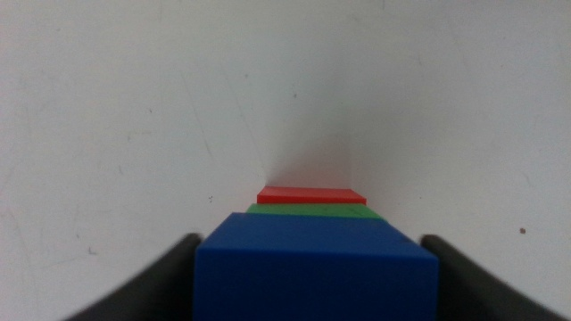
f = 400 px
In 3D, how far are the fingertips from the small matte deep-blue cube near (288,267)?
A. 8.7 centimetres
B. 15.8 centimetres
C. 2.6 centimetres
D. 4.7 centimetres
C.

